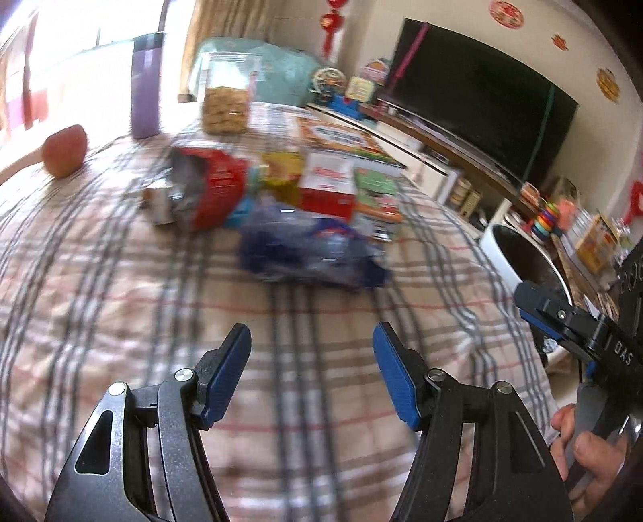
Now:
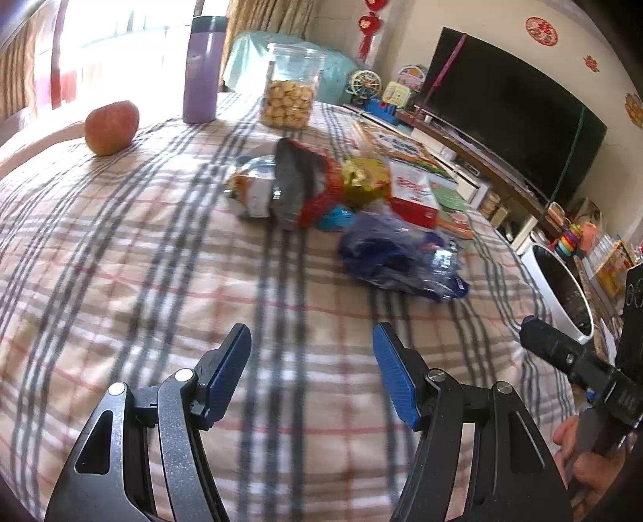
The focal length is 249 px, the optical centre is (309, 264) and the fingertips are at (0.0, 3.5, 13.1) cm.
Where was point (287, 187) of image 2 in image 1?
[183, 192]
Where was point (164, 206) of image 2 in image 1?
[97, 222]
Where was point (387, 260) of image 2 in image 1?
[269, 252]
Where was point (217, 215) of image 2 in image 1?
[136, 225]
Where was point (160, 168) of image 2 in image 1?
[100, 186]
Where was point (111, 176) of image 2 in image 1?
[61, 198]
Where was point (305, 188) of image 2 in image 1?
[199, 191]
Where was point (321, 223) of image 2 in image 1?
[227, 223]
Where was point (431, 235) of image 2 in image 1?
[327, 221]
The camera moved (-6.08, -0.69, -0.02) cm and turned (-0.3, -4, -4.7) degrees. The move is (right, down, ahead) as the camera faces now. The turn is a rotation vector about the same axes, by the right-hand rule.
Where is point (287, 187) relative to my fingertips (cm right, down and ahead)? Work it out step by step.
In image 1: (183, 192)
Lens distortion: too large to triangulate
Depth ≈ 15.4 cm
Right of the camera = (x − centre x) × depth / focal length = (287 − 309) × 15.4 / 249 = -1.4 cm
Down from the camera = (y − centre y) × depth / focal length = (187 − 264) × 15.4 / 249 = -4.8 cm
From the fingertips = (right, down, depth) − fingertips = (-1.4, -4.8, 15.4) − (0.0, 3.5, 13.1) = (-1.4, -8.3, 2.3) cm
Between the fingers? no
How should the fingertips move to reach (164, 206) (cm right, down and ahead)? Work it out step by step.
In image 1: (97, 222)
Lens distortion: too large to triangulate
Depth ≈ 18.0 cm
Right of the camera ≈ -12.2 cm
Down from the camera ≈ -4.9 cm
From the fingertips = (right, down, depth) − fingertips = (-12.2, -4.9, 18.0) − (0.0, 3.5, 13.1) = (-12.2, -8.4, 4.9) cm
Between the fingers? no
